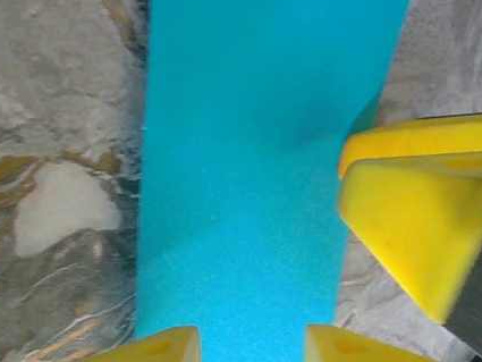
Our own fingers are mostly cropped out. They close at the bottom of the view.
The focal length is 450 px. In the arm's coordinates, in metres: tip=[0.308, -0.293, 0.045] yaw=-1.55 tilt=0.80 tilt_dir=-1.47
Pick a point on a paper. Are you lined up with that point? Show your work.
Paper: at (261, 114)
Where the gripper would land, going straight down: (165, 289)
Error right in the image ≈ 0.033 m
Error up in the image ≈ 0.040 m
Image right, in the arm's axes = (cos(yaw), sin(yaw)) = (cos(-1.55), sin(-1.55)) = (0.021, -1.000)
Image up, in the arm's axes = (-sin(yaw), cos(yaw)) = (1.000, 0.021)
Move = error right × image right + error up × image up = 0.033 × (0.021, -1.000) + 0.040 × (1.000, 0.021) = (0.041, -0.032) m
Goal = tip + move = (0.308, -0.293) + (0.041, -0.032) = (0.349, -0.325) m
Length of the move = √(0.041² + (-0.032)²) = 0.052 m
Lined up (within 0.02 m)? 0.052 ≥ 0.02, so no
